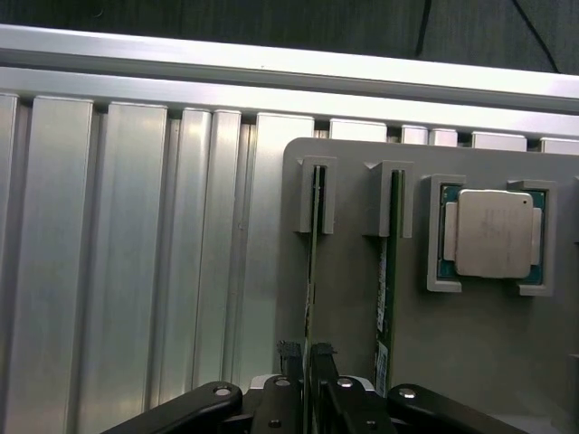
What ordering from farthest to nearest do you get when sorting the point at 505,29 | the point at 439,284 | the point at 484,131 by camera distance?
the point at 505,29, the point at 484,131, the point at 439,284

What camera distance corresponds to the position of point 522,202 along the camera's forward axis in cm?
17.4

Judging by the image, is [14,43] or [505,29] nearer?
[14,43]

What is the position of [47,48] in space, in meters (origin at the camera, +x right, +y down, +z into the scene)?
(-0.128, -0.092, 0.187)

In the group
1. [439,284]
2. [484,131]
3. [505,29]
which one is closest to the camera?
[439,284]

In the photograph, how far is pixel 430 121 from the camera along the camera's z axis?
7.68 inches

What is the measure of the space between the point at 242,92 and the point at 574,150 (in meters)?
0.187

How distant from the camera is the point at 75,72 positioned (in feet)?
0.627

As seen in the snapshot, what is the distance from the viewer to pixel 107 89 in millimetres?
188

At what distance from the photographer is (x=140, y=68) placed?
0.629 feet

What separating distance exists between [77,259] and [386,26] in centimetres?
112.2

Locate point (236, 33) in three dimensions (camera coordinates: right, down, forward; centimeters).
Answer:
(-15.1, -54.2, 102.3)

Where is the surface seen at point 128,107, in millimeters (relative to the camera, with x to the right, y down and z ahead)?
(-86, -61, 188)

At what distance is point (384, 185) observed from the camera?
6.46 inches

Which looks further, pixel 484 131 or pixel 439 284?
pixel 484 131

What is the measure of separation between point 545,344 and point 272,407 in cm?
16.9

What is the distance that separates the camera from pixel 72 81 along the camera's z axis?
0.187m

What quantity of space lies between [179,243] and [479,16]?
1250 mm

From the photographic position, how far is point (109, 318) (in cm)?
18.5

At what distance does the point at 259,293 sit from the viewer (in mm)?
187

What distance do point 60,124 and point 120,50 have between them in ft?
0.167

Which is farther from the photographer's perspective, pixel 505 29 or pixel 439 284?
pixel 505 29

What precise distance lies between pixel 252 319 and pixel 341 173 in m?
0.089
